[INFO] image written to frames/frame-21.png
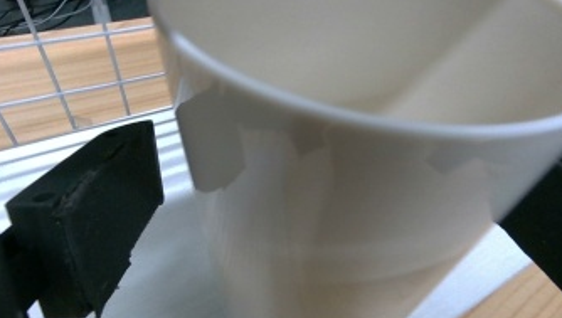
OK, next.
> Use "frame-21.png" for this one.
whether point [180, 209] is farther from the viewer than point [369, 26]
yes
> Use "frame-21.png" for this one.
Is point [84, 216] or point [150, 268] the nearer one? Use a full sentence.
Comparing how far point [84, 216] and point [150, 268] are from the camera, the nearer is point [84, 216].
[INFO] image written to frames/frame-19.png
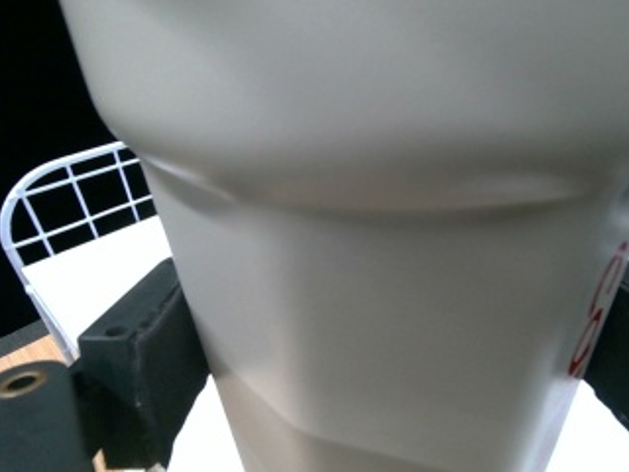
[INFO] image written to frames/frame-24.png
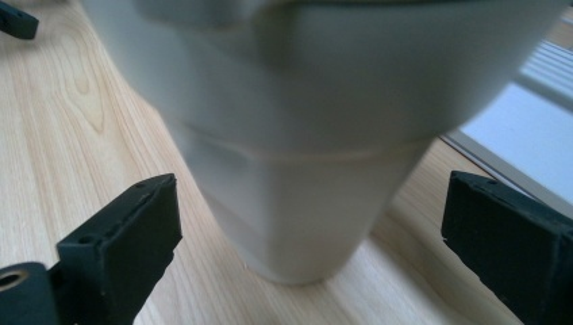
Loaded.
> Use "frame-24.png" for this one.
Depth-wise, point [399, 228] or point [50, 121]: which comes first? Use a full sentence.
Of point [399, 228] and point [50, 121], the one in front from the camera's view is point [399, 228].
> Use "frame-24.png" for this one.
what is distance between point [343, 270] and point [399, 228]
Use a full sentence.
In the real scene, point [343, 270] and point [399, 228] are separated by 1.6 inches, point to point.
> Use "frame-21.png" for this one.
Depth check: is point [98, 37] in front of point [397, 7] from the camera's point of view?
no
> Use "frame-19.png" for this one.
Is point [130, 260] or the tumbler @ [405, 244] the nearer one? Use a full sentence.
In the comparison between point [130, 260] and the tumbler @ [405, 244], the closer to the camera is the tumbler @ [405, 244].
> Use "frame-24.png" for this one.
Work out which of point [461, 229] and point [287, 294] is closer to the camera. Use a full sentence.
Checking point [461, 229] against point [287, 294], the one with less depth is point [461, 229].
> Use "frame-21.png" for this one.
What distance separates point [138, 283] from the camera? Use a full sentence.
Looking through the camera, point [138, 283] is about 4.8 inches away.
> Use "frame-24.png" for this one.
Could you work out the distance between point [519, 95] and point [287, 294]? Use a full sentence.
Between point [519, 95] and point [287, 294], the distance is 7.9 inches.
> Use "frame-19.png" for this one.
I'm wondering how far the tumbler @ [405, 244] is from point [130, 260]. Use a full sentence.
Point [130, 260] and the tumbler @ [405, 244] are 9.1 inches apart.
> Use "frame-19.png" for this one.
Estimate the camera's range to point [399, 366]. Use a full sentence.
Looking through the camera, point [399, 366] is about 2.4 inches away.
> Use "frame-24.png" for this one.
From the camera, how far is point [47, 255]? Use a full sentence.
Relative to the camera, point [47, 255] sits at a depth of 5.6 inches.
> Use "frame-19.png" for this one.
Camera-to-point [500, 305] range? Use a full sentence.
Point [500, 305] appears at a camera distance of 2.1 inches.
